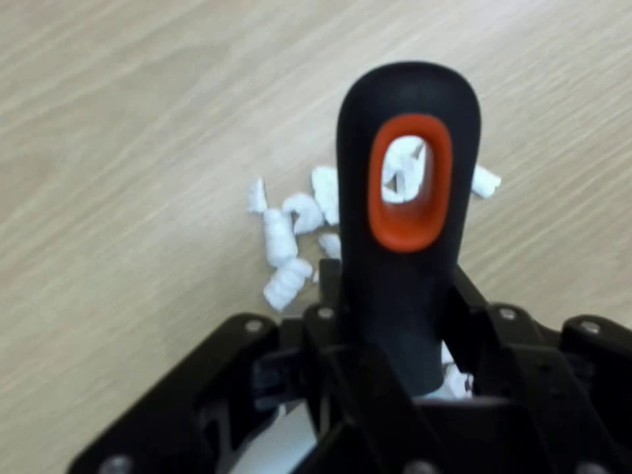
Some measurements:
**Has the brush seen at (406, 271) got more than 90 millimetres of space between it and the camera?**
yep

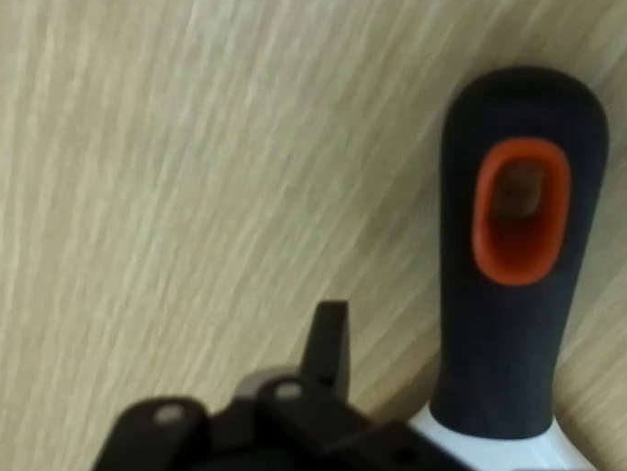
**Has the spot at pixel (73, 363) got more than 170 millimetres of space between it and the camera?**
yep

